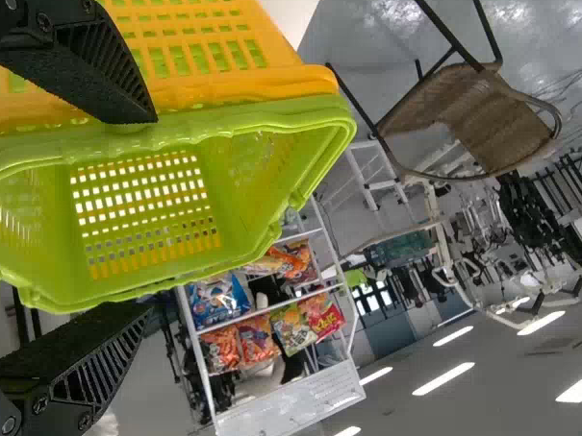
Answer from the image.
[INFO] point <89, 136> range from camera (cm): 17
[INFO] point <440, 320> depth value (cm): 1035
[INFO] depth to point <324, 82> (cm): 23
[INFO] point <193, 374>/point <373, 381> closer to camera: point <193, 374>
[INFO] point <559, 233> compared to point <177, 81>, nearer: point <177, 81>
